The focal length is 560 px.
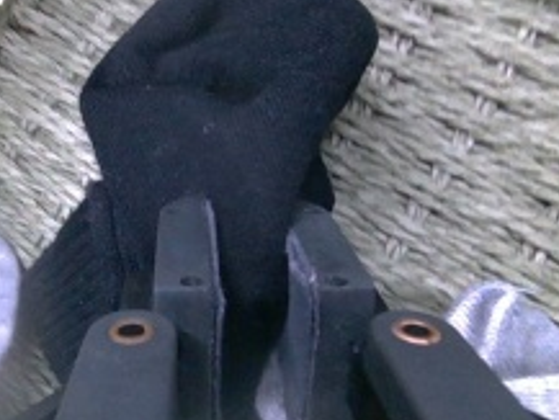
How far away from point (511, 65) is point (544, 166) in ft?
0.086

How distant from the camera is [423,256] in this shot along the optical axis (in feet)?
0.467

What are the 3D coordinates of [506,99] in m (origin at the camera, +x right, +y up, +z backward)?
(0.054, 0.027, -0.146)

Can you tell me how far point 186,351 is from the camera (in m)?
0.073

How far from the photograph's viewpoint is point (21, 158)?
15.7 cm

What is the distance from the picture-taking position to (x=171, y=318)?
0.240 ft

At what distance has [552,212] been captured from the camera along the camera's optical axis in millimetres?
141

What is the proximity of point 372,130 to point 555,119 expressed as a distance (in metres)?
0.042

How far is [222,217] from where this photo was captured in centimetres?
10.0

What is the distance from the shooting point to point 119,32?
0.528ft

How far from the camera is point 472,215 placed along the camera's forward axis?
5.61 inches

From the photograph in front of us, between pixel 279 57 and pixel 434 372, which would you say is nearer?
pixel 434 372

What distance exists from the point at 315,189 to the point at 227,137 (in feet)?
0.109

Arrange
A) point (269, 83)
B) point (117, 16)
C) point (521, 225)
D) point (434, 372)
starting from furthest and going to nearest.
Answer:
1. point (117, 16)
2. point (521, 225)
3. point (269, 83)
4. point (434, 372)

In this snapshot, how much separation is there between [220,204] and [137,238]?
22mm

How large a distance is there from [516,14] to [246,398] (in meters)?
0.117

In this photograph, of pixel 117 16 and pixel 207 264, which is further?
pixel 117 16

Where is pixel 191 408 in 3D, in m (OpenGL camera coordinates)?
(-0.012, -0.026, -0.074)

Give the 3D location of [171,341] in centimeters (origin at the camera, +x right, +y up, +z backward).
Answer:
(-1.3, -1.6, -6.7)

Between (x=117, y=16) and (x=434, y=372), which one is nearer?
(x=434, y=372)

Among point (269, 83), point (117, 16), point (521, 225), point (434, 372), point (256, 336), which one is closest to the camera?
point (434, 372)

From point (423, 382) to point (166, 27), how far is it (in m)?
0.106

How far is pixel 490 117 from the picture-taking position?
5.75 inches
